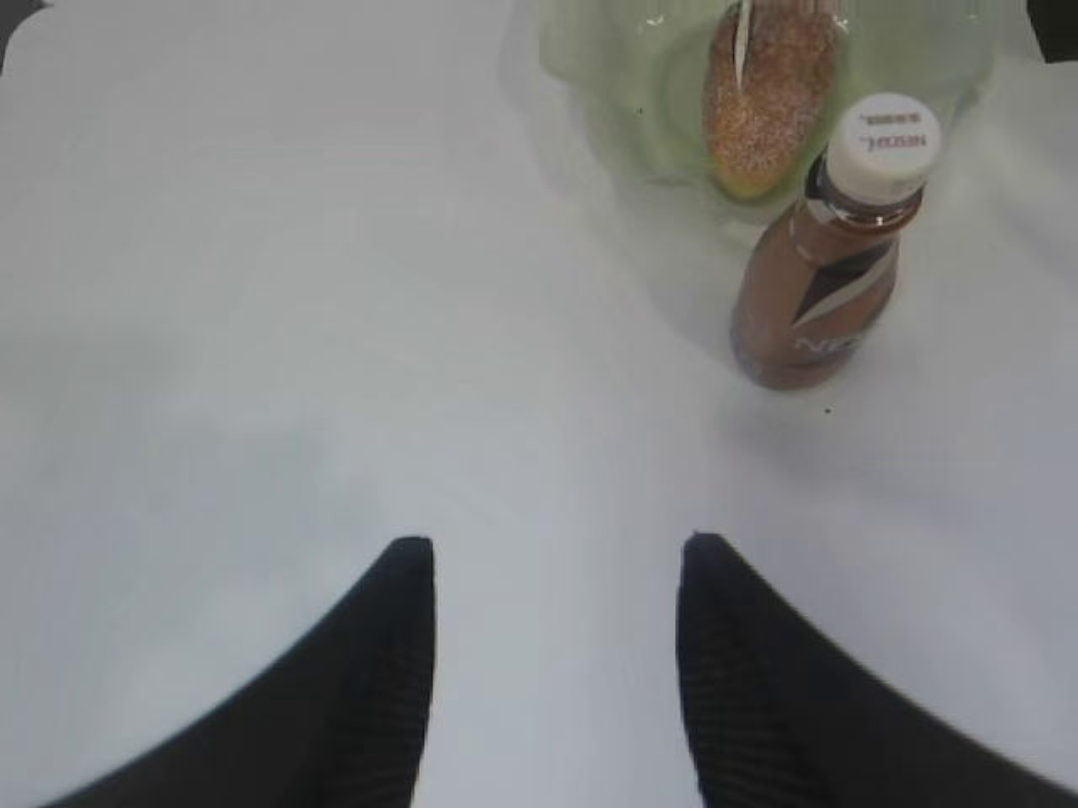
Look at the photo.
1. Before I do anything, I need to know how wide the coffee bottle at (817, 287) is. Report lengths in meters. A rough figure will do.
0.05 m
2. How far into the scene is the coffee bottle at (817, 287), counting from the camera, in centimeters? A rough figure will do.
31 cm
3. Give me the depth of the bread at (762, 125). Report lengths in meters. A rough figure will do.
0.39 m
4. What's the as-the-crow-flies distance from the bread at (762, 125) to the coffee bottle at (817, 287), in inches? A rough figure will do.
5 in
